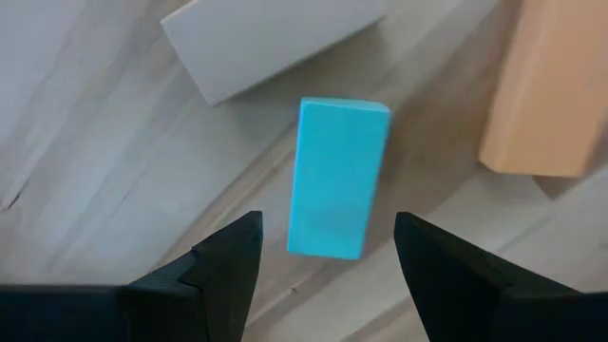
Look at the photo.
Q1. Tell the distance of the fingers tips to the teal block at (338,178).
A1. approx. 2.2cm

